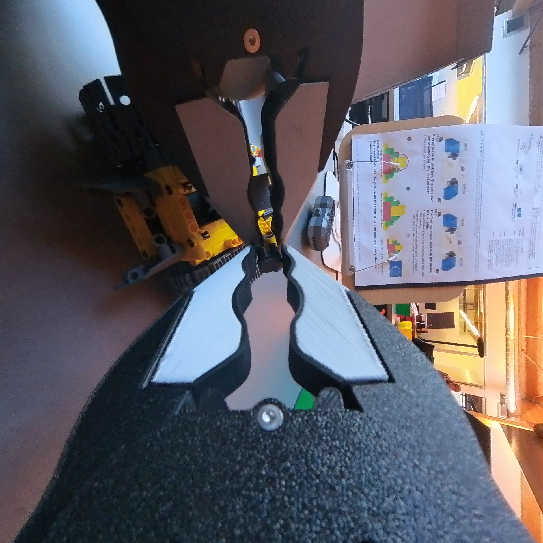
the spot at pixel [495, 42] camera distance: 476.5 cm
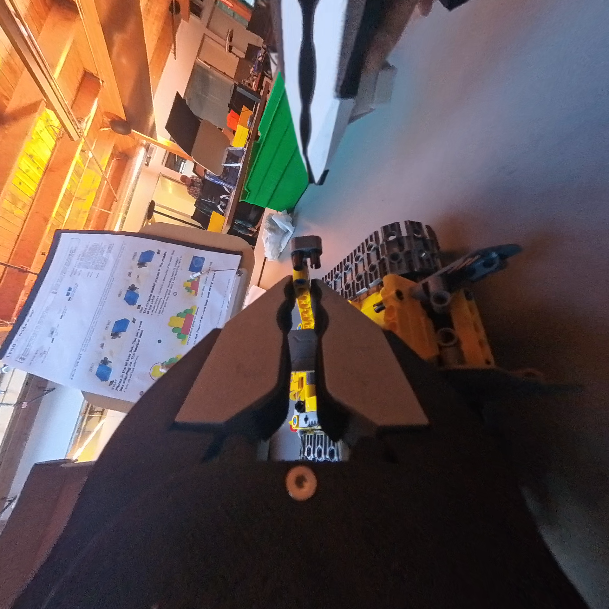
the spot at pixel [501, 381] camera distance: 9.7 cm
